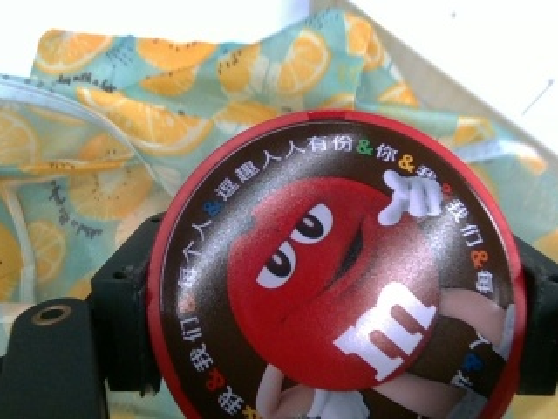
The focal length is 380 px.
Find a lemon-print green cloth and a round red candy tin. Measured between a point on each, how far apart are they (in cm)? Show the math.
Lemon-print green cloth: pixel (81, 184), depth: about 19.7 cm
Round red candy tin: pixel (337, 306), depth: about 6.8 cm
Offset in the image plane: about 11.9 cm
Depth offset = 19.7 - 6.8 = 12.9 cm
Total distance = sqrt(offset in the image plane^2 + depth offset^2) = sqrt(11.9^2 + 12.9^2) = 17.6 cm
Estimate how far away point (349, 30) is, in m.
0.166
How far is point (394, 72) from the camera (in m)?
0.174
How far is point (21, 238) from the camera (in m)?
0.186
